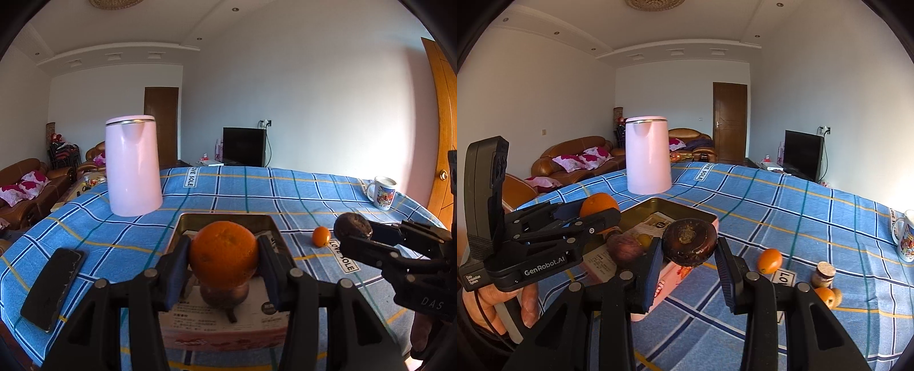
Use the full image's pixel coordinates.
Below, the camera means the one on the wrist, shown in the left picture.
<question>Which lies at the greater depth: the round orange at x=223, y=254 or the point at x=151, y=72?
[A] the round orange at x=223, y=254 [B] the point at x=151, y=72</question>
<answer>B</answer>
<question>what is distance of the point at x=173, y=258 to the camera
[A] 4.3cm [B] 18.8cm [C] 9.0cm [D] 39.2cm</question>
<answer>C</answer>
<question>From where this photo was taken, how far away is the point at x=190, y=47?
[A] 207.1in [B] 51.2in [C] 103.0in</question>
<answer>C</answer>
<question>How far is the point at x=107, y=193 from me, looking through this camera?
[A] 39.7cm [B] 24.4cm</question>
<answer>A</answer>
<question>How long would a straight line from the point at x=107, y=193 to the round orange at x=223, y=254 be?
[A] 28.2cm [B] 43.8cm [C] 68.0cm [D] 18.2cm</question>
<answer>B</answer>
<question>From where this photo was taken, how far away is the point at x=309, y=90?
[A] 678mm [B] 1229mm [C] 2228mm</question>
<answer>B</answer>
